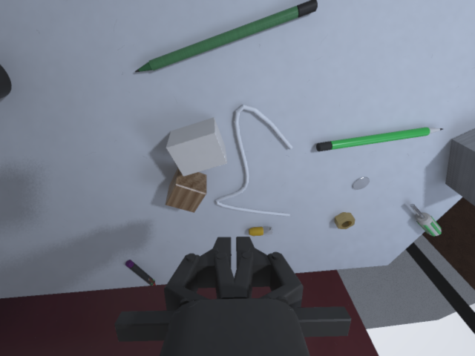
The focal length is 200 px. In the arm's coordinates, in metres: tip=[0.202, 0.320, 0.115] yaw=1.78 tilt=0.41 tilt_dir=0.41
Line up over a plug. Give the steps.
Plug: at (260, 231)
Where the gripper would land: (224, 162)
Offset right in the image ~ 0.052 m
Offset up in the image ~ -0.150 m
Image right, in the arm's axes = (cos(yaw), sin(yaw)) = (cos(1.78), sin(1.78)) = (-0.208, 0.978)
Image up, in the arm's axes = (-sin(yaw), cos(yaw)) = (-0.978, -0.208)
Move = offset right * image right + offset up * image up = 0.052 * (-0.208, 0.978) + (-0.150) * (-0.978, -0.208) = (0.136, 0.082) m
Target = tip + move = (0.202, 0.320) + (0.136, 0.082) = (0.338, 0.402) m
Distance to move = sqrt(0.136**2 + 0.082**2) = 0.159 m
Already lined up (within 0.02 m)? 0.159 >= 0.02, so no
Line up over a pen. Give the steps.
Pen: at (231, 35)
Where the gripper would land: (224, 162)
Offset right in the image ~ 0.010 m
Offset up in the image ~ 0.097 m
Image right, in the arm's axes = (cos(yaw), sin(yaw)) = (cos(1.78), sin(1.78)) = (-0.208, 0.978)
Image up, in the arm's axes = (-sin(yaw), cos(yaw)) = (-0.978, -0.208)
Move = offset right * image right + offset up * image up = 0.010 * (-0.208, 0.978) + 0.097 * (-0.978, -0.208) = (-0.097, -0.010) m
Target = tip + move = (0.202, 0.320) + (-0.097, -0.010) = (0.105, 0.310) m
Distance to move = sqrt((-0.097)**2 + (-0.010)**2) = 0.098 m
Already lined up (within 0.02 m)? 0.098 >= 0.02, so no
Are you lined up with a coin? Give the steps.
Coin: at (361, 183)
Where the gripper would land: (224, 162)
Offset right in the image ~ 0.187 m
Offset up in the image ~ -0.072 m
Image right, in the arm's axes = (cos(yaw), sin(yaw)) = (cos(1.78), sin(1.78)) = (-0.208, 0.978)
Image up, in the arm's axes = (-sin(yaw), cos(yaw)) = (-0.978, -0.208)
Move = offset right * image right + offset up * image up = 0.187 * (-0.208, 0.978) + (-0.072) * (-0.978, -0.208) = (0.032, 0.198) m
Target = tip + move = (0.202, 0.320) + (0.032, 0.198) = (0.234, 0.518) m
Distance to move = sqrt(0.032**2 + 0.198**2) = 0.201 m
Lined up (within 0.02 m)? 0.201 >= 0.02, so no
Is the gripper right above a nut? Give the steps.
Nut: at (343, 218)
Where the gripper would land: (224, 162)
Offset right in the image ~ 0.180 m
Offset up in the image ~ -0.137 m
Image right, in the arm's axes = (cos(yaw), sin(yaw)) = (cos(1.78), sin(1.78)) = (-0.208, 0.978)
Image up, in the arm's axes = (-sin(yaw), cos(yaw)) = (-0.978, -0.208)
Move = offset right * image right + offset up * image up = 0.180 * (-0.208, 0.978) + (-0.137) * (-0.978, -0.208) = (0.097, 0.205) m
Target = tip + move = (0.202, 0.320) + (0.097, 0.205) = (0.299, 0.525) m
Distance to move = sqrt(0.097**2 + 0.205**2) = 0.227 m
Lined up (within 0.02 m)? 0.227 >= 0.02, so no
